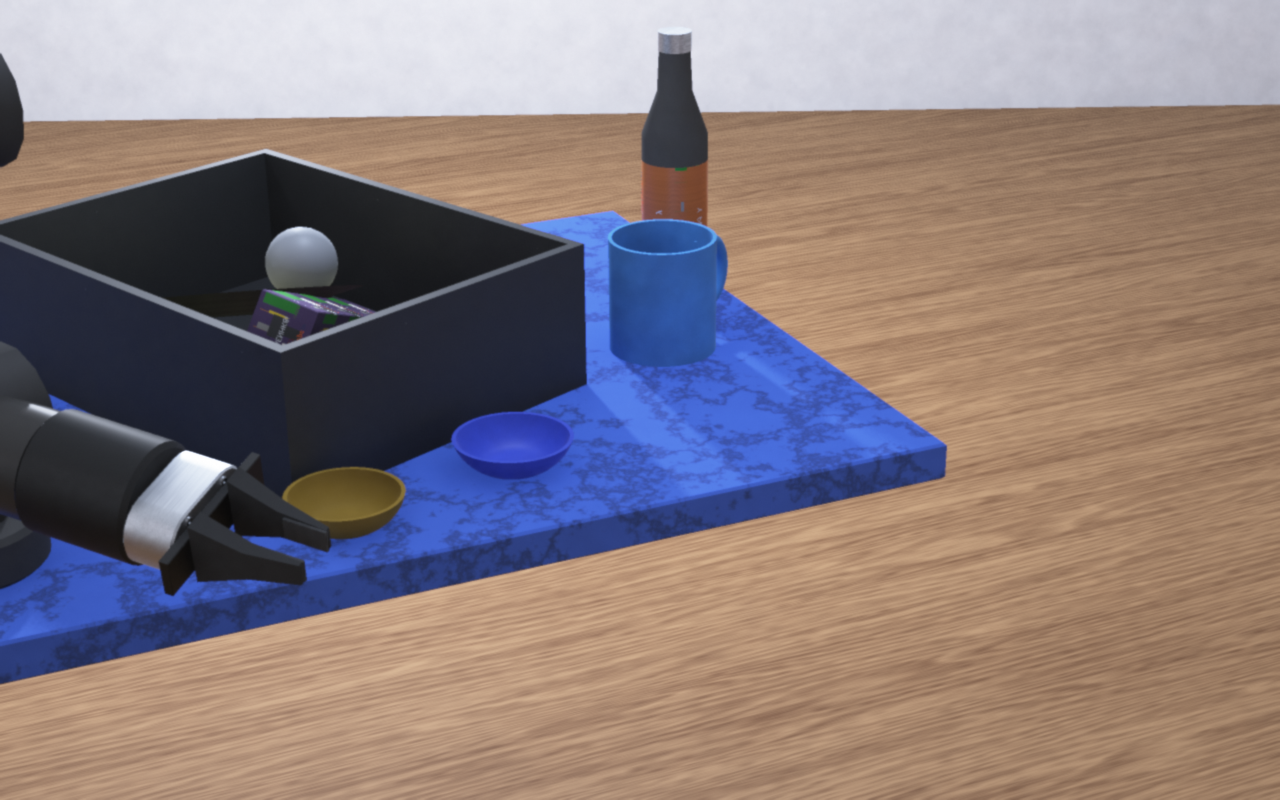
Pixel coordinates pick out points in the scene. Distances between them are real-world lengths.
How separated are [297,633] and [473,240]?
3.191ft

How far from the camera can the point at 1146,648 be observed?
7.909 feet

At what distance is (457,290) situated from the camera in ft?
4.799

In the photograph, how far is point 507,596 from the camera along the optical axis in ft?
8.333

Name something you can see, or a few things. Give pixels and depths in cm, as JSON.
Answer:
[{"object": "bottle", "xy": [674, 138], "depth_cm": 174.5}]

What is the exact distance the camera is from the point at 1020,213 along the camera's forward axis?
3951 millimetres

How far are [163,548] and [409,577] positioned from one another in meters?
0.320

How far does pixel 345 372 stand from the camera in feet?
4.596

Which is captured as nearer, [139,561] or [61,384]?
[139,561]

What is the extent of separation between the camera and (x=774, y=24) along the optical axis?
15.028 feet

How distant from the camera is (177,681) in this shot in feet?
7.732

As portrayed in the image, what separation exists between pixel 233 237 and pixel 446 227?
250 millimetres

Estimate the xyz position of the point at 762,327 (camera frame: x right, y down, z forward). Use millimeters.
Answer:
(106, -63, 1714)

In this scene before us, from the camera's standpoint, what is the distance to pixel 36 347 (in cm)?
158.2

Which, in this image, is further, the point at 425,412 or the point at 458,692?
the point at 458,692

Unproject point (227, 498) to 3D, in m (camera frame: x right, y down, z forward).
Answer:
(-0.222, 0.053, 1.065)

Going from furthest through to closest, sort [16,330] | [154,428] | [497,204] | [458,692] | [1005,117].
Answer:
1. [1005,117]
2. [497,204]
3. [458,692]
4. [16,330]
5. [154,428]

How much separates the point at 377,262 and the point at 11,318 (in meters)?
0.311
